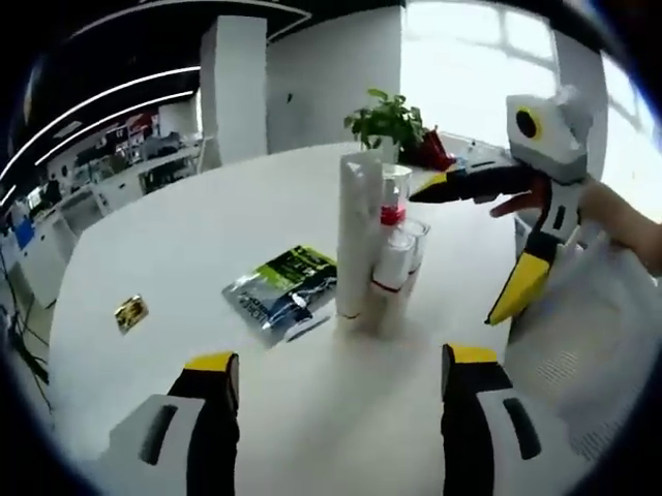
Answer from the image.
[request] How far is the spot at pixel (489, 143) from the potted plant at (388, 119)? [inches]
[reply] 63.9 in
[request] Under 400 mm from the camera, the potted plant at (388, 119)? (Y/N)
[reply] N
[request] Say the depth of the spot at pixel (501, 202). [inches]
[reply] 25.2 in
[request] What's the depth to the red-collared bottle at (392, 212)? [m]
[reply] 0.193 m
